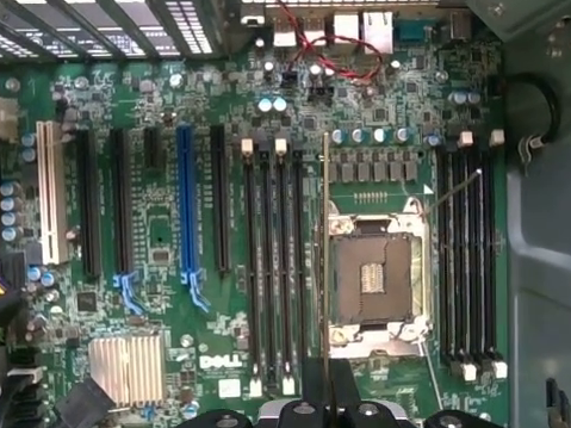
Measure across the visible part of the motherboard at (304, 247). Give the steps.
Actual size ≈ 30.8 cm
Edges: (26, 271), (505, 230)
Apparent size = √((505 - 26)² + (271 - 230)²) = 481 px
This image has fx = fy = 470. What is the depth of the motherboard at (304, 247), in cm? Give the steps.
Depth = focal length · actual size / apparent size = 470 · 30.8 / 481 = 30.1 cm
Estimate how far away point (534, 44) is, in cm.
26.9
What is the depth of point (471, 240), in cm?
30.7
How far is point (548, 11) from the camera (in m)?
0.214
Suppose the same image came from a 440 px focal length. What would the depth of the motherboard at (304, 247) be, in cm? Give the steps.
Depth = focal length · actual size / apparent size = 440 · 30.8 / 481 = 28.2 cm
